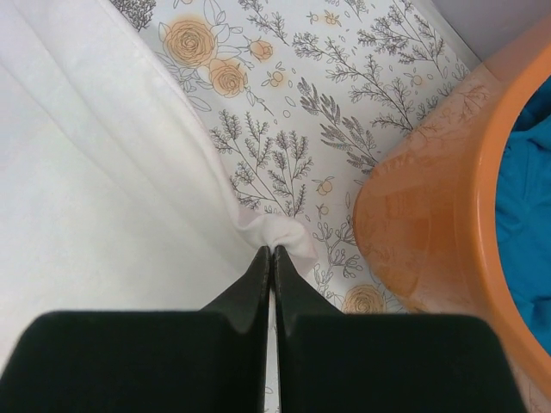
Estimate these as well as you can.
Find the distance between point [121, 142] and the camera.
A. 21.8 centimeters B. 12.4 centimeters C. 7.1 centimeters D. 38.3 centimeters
A. 21.8 centimeters
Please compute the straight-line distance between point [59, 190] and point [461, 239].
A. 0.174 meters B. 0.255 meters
B. 0.255 meters
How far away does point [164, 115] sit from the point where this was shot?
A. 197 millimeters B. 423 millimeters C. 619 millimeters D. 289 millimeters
A. 197 millimeters
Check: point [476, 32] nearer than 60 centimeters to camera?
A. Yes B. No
A. Yes
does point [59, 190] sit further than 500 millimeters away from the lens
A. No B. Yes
A. No
